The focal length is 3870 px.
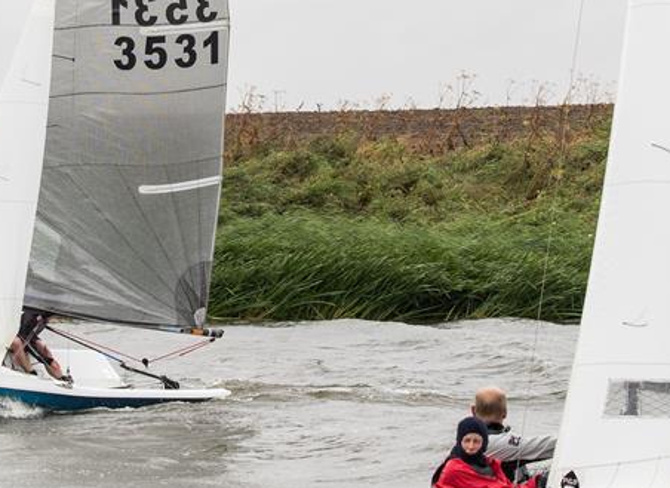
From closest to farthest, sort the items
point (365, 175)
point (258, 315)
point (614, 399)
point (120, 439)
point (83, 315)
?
point (614, 399) → point (120, 439) → point (83, 315) → point (258, 315) → point (365, 175)

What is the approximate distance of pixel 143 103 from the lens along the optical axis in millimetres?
32762

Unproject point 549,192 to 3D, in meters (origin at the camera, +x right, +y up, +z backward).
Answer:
(2.93, 0.71, -53.00)

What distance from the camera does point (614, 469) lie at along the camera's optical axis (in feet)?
53.3

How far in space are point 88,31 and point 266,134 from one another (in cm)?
2831

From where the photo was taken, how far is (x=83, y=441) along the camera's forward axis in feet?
89.0

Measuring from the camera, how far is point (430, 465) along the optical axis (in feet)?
83.2

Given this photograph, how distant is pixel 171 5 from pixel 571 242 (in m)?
11.4

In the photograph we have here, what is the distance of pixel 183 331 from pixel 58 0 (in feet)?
10.5

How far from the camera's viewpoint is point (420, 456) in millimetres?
26047

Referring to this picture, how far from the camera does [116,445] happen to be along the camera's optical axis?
26957 mm

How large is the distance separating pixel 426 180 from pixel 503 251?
11724 millimetres

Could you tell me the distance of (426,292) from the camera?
41.1m

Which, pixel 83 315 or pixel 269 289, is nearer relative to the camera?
pixel 83 315

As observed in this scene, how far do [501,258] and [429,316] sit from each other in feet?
5.41

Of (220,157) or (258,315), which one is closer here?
(220,157)

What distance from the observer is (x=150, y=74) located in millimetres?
32760

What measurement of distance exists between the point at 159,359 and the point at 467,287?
572 cm

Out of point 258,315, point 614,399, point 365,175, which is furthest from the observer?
point 365,175

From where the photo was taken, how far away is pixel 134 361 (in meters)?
35.2

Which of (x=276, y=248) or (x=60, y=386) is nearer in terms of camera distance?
(x=60, y=386)

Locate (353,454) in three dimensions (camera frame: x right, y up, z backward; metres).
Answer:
(0.13, -1.44, -26.50)

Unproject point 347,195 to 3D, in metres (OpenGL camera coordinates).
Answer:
(0.17, 0.67, -53.07)
